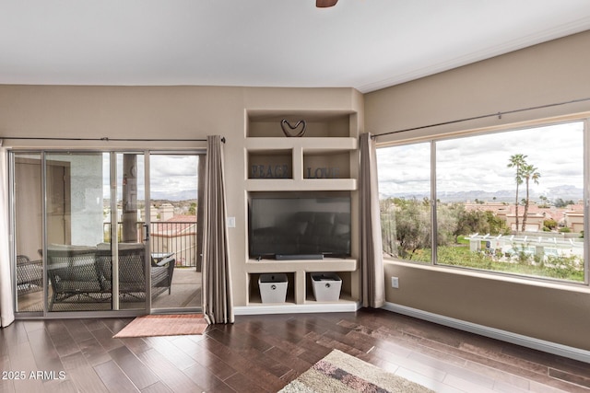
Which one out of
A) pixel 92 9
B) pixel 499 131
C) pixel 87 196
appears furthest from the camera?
pixel 87 196

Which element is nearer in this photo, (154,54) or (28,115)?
(154,54)

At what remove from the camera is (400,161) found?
137 inches

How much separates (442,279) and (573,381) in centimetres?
118

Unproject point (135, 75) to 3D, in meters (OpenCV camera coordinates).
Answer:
(-1.77, -1.34, 3.02)

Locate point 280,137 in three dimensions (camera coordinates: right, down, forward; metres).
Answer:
(-0.19, -0.77, 3.52)

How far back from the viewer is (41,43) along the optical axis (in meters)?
2.38

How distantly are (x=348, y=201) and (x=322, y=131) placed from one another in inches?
43.2

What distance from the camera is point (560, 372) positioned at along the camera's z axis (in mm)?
2184

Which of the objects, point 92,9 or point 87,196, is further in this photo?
point 87,196

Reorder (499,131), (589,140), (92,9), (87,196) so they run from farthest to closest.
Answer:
(87,196), (499,131), (589,140), (92,9)

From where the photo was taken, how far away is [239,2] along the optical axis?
190 centimetres

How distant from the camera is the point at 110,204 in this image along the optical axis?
3.34 m

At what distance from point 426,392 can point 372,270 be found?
4.94 ft

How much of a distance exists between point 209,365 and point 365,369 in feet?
4.30

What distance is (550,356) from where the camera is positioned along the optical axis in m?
2.39

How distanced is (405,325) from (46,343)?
3.71 meters

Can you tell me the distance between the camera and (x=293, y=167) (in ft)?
11.1

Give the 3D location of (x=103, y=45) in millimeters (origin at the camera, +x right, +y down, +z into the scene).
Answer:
(-1701, -1344, 2414)

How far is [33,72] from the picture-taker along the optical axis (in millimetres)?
2906

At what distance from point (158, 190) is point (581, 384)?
4346 mm

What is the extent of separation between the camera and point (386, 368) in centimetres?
225
